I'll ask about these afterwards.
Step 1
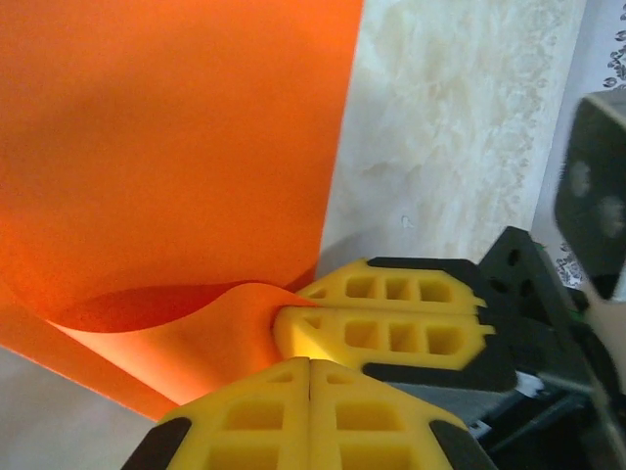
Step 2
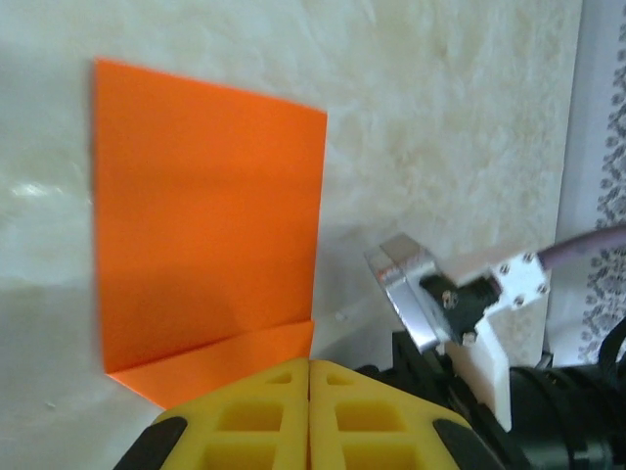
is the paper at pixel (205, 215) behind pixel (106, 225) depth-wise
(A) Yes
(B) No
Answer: (A)
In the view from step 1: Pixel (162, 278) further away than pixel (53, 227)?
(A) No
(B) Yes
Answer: (B)
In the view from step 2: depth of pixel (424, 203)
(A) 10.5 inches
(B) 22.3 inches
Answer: (A)
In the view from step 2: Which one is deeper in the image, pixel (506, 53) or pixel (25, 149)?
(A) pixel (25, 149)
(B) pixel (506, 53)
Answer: (B)
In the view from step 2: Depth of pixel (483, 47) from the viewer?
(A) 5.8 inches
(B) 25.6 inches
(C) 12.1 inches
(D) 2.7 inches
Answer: (C)
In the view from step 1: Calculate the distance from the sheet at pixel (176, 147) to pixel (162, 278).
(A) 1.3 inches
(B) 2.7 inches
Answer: (A)
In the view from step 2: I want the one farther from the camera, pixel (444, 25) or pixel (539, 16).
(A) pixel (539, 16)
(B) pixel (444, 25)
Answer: (A)
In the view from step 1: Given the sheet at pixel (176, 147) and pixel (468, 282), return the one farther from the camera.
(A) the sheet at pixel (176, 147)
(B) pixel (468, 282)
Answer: (B)
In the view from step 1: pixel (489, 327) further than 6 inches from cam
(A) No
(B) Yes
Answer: (A)
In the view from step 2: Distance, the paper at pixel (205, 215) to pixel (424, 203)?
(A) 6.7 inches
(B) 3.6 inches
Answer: (A)
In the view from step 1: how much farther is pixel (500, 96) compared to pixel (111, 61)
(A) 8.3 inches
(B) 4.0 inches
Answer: (A)
